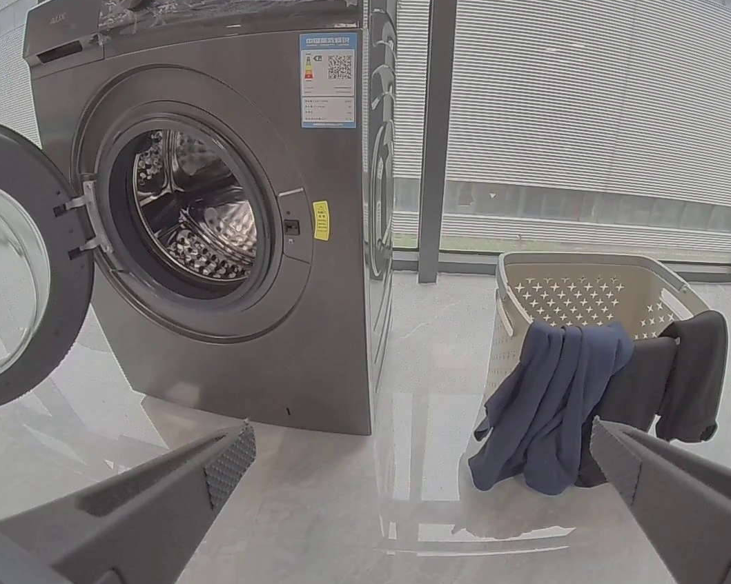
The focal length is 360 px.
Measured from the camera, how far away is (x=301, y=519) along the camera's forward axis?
58.5 cm

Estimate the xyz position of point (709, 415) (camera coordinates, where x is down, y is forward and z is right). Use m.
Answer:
(0.232, 0.431, 0.567)

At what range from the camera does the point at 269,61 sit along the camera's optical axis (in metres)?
0.36

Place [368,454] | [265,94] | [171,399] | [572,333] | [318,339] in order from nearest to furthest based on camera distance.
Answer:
[265,94] → [572,333] → [318,339] → [368,454] → [171,399]

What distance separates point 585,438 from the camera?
1.659 ft

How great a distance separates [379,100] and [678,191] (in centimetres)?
130.8

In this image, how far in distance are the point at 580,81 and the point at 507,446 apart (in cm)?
110.6

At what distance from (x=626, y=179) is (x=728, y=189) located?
1.746ft

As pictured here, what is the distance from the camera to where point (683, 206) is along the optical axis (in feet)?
3.47

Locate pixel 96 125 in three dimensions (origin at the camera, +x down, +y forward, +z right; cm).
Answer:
(-23.8, 45.1, -41.9)

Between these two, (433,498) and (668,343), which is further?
(433,498)

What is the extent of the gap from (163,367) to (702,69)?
1841 mm

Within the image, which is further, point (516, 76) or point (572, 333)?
point (516, 76)

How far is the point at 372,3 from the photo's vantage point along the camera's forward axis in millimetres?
338

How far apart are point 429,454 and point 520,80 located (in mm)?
1090

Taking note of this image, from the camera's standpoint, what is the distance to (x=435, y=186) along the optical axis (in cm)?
103.3

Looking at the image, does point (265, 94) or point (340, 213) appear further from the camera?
point (340, 213)

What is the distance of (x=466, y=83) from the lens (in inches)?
38.77

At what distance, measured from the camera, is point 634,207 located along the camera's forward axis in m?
1.10

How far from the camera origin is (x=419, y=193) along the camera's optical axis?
3.850 feet

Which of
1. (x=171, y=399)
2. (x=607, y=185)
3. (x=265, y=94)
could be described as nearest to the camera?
(x=265, y=94)

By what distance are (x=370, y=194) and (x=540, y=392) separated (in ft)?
1.22

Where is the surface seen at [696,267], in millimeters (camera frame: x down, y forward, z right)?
(-68, 1139, 1389)
